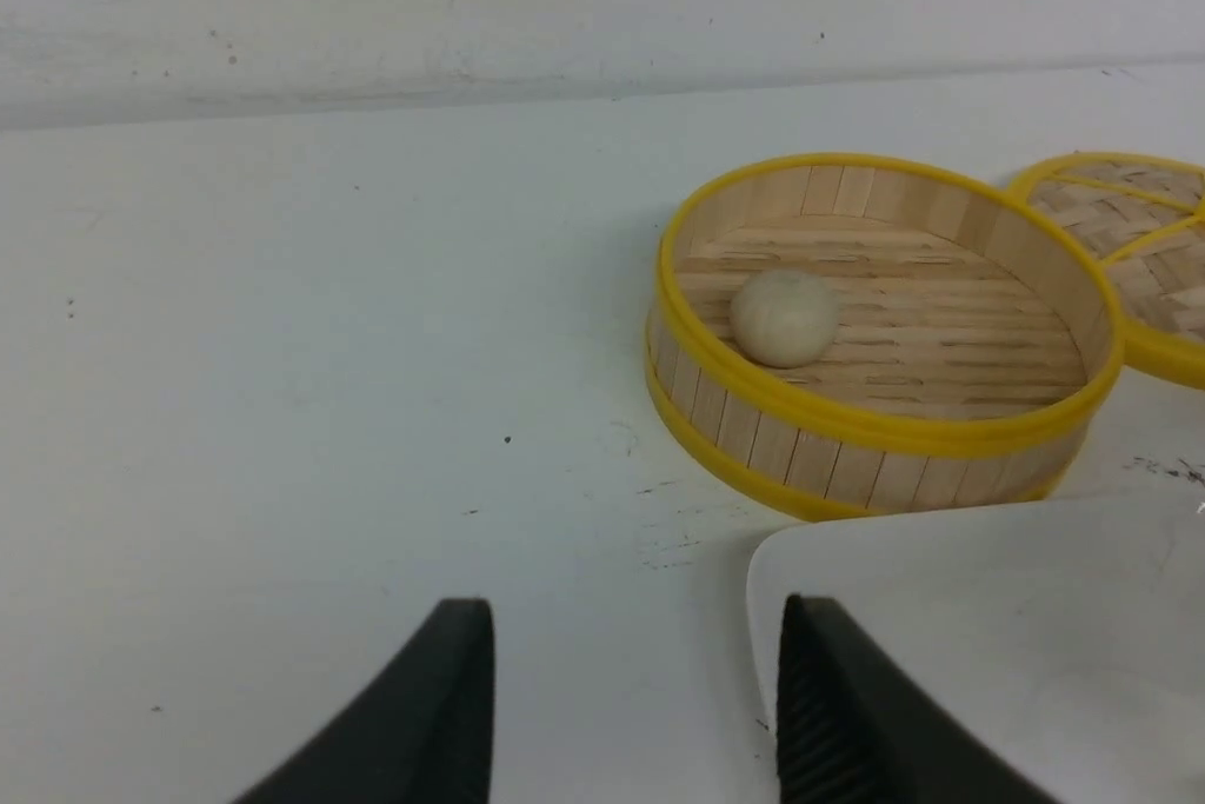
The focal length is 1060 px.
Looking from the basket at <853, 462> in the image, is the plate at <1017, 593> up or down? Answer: down
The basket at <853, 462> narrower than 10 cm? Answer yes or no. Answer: No
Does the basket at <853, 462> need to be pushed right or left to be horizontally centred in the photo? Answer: left
